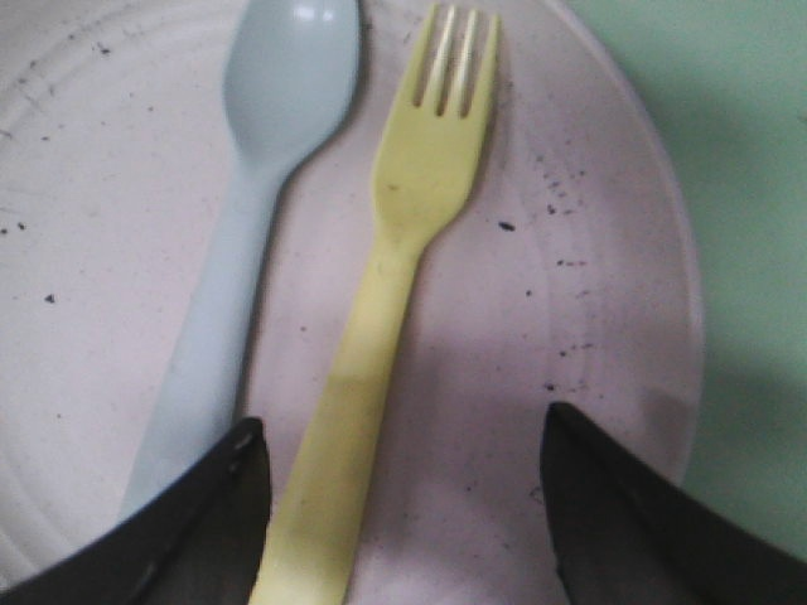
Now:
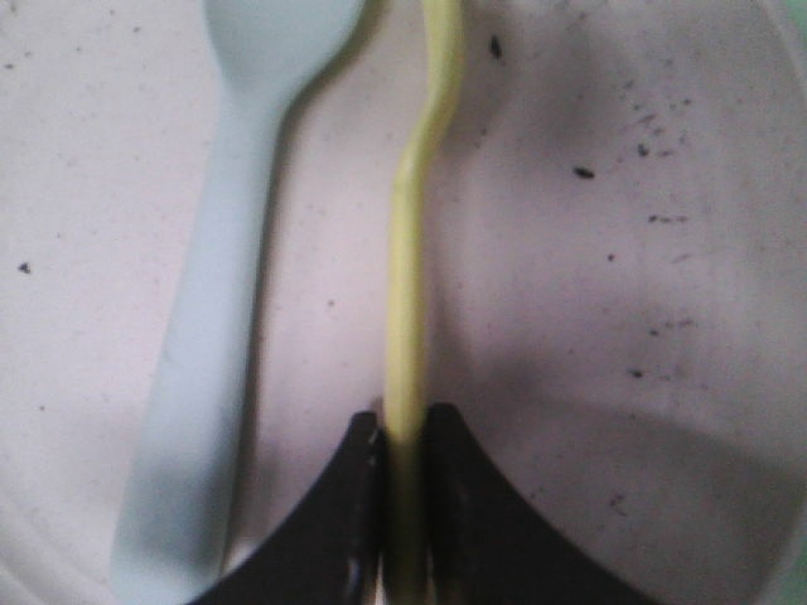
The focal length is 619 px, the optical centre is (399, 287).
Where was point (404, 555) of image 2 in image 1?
moved
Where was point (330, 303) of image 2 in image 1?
[303, 328]
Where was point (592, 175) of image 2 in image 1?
[513, 228]
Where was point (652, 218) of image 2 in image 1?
[559, 262]
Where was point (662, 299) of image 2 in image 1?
[568, 326]
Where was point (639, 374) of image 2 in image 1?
[552, 388]
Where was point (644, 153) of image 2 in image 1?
[552, 211]
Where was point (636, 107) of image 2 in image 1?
[545, 176]
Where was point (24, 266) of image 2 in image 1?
[50, 297]
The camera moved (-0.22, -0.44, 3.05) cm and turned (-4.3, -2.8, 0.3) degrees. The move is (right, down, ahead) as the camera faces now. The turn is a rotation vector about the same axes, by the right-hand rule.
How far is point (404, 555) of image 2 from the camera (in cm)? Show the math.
Match in image 1: it moved, so can't triangulate
Estimated depth ~ 10.2 cm
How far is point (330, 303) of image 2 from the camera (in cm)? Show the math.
Match in image 1: (303, 328)
Lens distortion: small
With the camera's turn undone = (303, 328) rotated by (4.3, 2.8, -0.3) degrees = (334, 282)
Disparity in y = 282 - 303 = -21 px
Pixels from centre = 282 - 287 = -5 px
Depth = (focal length * move down - pixels from centre * move ahead) / disparity = (619 * (-0.44) - (-5) * 3.05) / (-21) = (-272.36 - (-15.25)) / (-21) = -257.11 / (-21) = 12.2 cm
